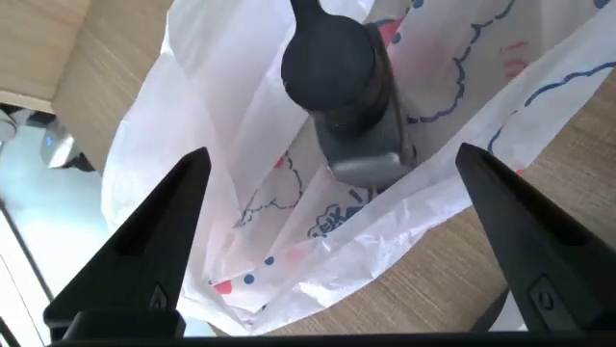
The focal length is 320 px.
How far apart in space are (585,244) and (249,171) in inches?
8.18

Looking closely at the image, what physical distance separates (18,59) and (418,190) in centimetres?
52.2

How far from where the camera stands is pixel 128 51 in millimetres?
364

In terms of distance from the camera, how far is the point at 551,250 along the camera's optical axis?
0.235 ft

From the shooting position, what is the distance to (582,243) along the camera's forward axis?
0.073 metres

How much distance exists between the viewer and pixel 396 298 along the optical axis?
7.72 inches

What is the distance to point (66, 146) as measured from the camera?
136.9cm

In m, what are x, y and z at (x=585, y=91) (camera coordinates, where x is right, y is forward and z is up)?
(0.087, 0.097, 0.026)

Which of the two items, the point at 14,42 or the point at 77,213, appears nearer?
the point at 14,42

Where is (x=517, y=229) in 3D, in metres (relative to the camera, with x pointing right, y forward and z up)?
(0.056, 0.083, -0.015)

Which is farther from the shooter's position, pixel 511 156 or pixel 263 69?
pixel 263 69

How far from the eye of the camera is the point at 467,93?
18.3 cm

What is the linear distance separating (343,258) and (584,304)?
8.2 centimetres

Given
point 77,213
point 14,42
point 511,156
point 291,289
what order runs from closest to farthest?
point 511,156 < point 291,289 < point 14,42 < point 77,213

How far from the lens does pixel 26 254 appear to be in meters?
1.919

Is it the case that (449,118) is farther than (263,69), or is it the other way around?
(263,69)

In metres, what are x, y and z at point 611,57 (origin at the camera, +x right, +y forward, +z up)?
(0.091, 0.093, 0.035)

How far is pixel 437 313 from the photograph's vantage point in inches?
7.24

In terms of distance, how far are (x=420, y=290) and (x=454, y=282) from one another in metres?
0.021

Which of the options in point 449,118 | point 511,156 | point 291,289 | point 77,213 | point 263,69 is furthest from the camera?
point 77,213

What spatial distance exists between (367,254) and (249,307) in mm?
79

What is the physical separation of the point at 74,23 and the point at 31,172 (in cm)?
218.9

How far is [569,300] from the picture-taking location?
0.220 feet
